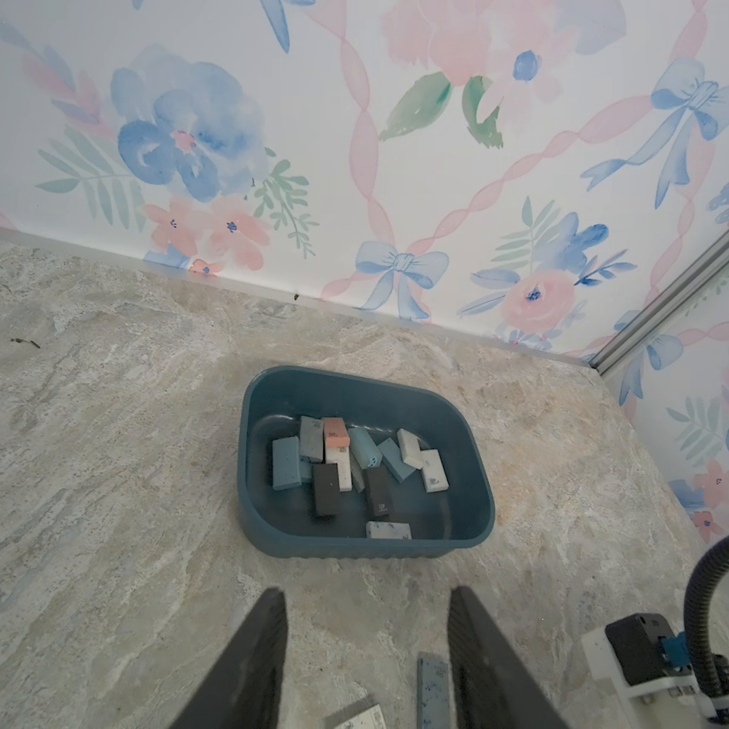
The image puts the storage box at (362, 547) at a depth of 317 millimeters.
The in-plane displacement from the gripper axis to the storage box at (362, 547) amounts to 6 millimeters left and 170 millimeters down.
